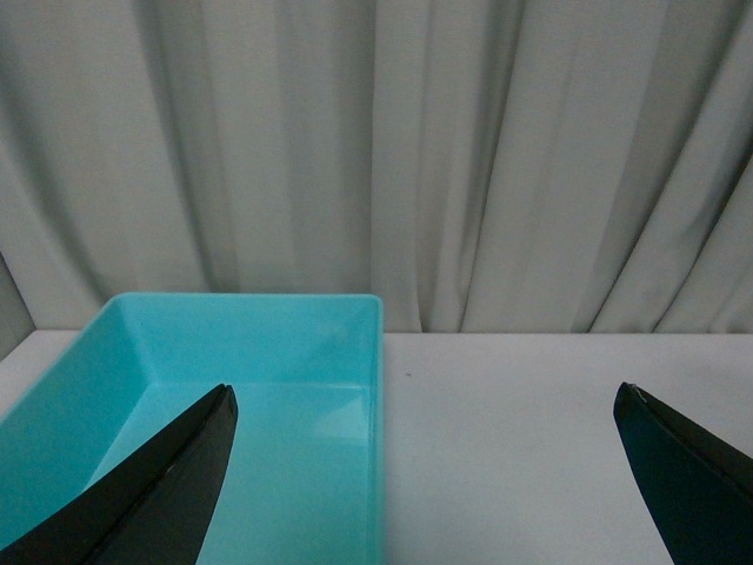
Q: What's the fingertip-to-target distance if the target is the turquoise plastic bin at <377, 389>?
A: Looks like 23.4 centimeters.
